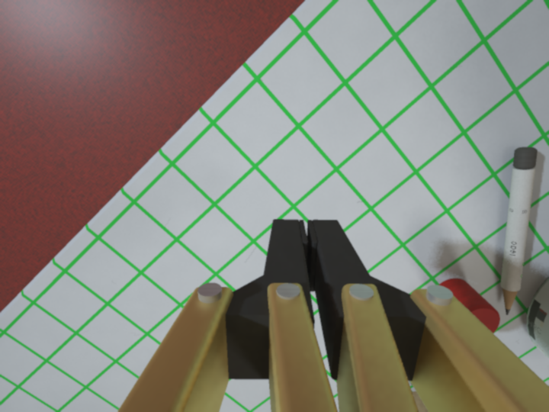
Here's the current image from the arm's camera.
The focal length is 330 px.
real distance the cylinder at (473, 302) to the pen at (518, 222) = 4.7 cm
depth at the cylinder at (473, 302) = 16.7 cm
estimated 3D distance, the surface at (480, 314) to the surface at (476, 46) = 12.7 cm
